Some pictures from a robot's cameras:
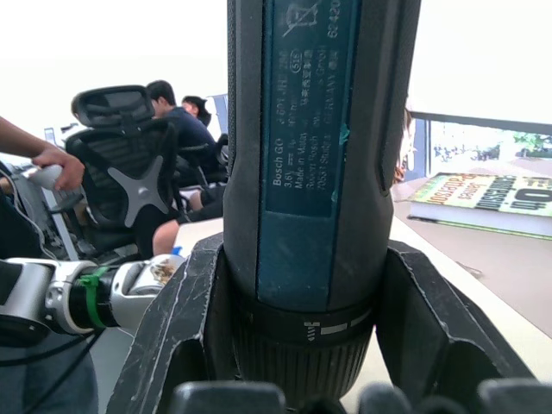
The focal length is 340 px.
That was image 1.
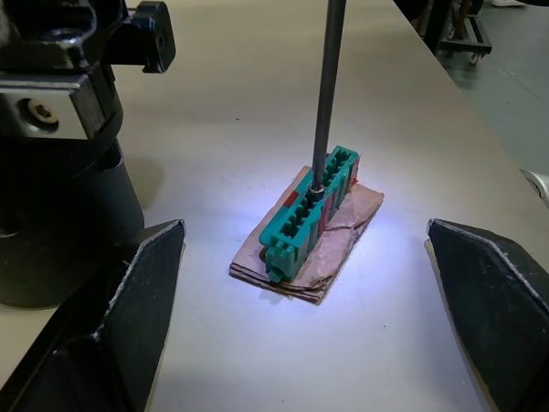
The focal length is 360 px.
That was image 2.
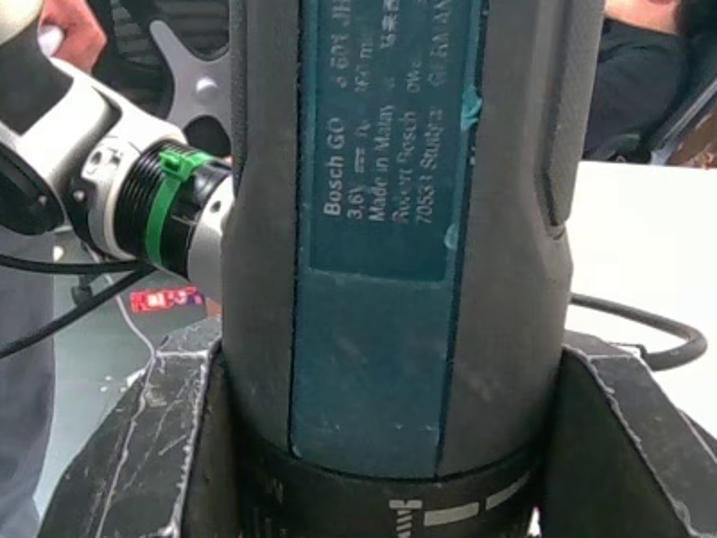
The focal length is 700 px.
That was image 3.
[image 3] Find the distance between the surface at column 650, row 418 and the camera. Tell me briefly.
Approximately 6.8 centimetres.

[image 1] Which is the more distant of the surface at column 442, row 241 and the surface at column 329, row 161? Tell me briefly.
I think the surface at column 442, row 241.

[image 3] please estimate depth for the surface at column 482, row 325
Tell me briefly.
Depth: 6.7 centimetres.

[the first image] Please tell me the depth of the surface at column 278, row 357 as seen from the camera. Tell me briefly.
The depth is 7.7 centimetres.

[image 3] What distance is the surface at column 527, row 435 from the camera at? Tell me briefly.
7.7 centimetres or so.

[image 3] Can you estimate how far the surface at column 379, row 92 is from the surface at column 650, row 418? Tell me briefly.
approx 4.0 centimetres

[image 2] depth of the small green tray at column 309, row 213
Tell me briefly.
9.9 centimetres.

